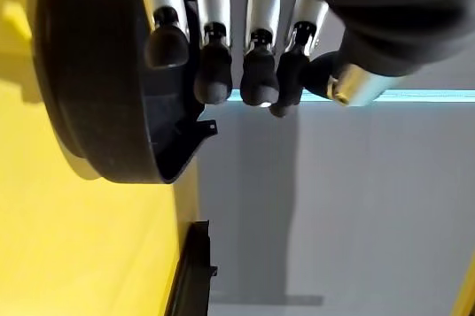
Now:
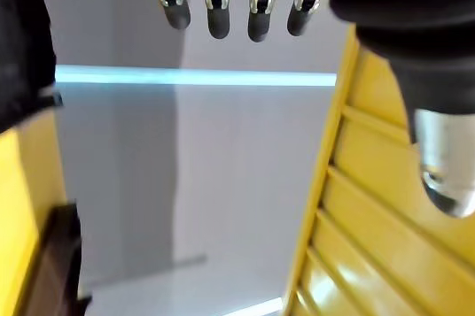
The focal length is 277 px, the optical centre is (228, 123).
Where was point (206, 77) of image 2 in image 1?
hidden
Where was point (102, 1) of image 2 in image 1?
[233, 28]
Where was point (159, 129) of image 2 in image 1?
[279, 152]
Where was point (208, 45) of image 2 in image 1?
hidden
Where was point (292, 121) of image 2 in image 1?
[446, 153]
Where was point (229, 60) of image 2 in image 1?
hidden
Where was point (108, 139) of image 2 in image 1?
[230, 159]
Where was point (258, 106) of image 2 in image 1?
[397, 132]
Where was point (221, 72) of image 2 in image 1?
hidden
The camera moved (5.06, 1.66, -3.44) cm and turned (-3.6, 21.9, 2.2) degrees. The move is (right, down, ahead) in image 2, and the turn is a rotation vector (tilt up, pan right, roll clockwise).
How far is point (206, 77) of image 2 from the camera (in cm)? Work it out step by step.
Same point in image 1: hidden, so can't triangulate
Estimated depth ≈ 90.3 cm
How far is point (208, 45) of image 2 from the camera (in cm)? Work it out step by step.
Same point in image 1: hidden, so can't triangulate
Estimated depth ≈ 86.9 cm
